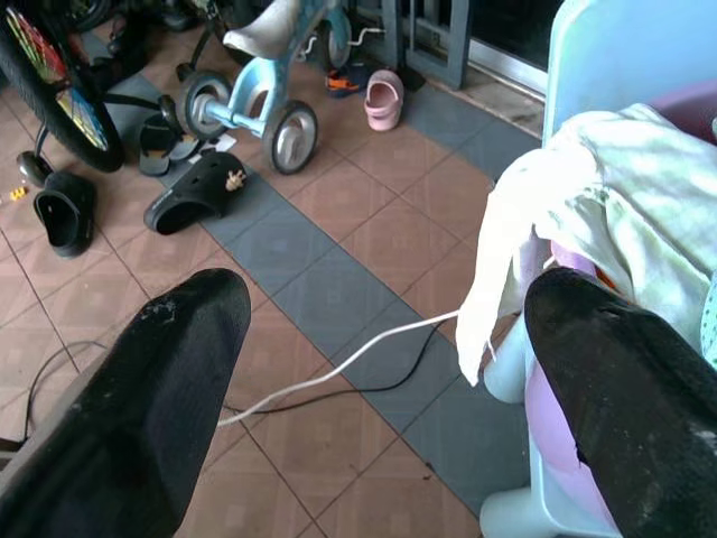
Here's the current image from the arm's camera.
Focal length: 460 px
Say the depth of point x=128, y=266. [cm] Somewhere near 104.9 centimeters.
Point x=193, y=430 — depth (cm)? Estimated at 7.2 centimeters.
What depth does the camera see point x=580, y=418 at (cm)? 8.1 centimeters, roughly.
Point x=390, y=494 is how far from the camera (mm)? Its depth is about 763 millimeters.
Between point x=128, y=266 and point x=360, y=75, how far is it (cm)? I'd say 75.9 centimeters.
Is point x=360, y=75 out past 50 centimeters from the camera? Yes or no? Yes
